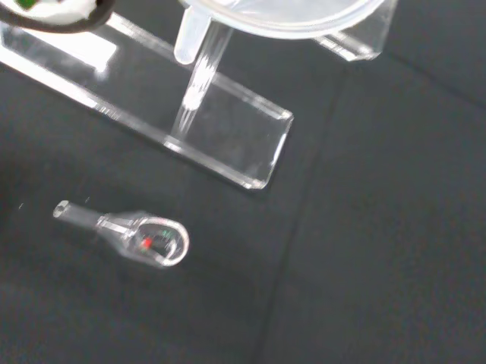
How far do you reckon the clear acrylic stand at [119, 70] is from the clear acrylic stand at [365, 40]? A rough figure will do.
Around 25 cm, point to point.

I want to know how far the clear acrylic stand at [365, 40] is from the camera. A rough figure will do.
Estimated at 30 cm.

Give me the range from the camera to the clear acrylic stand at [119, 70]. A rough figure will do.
I'd estimate 45 cm.

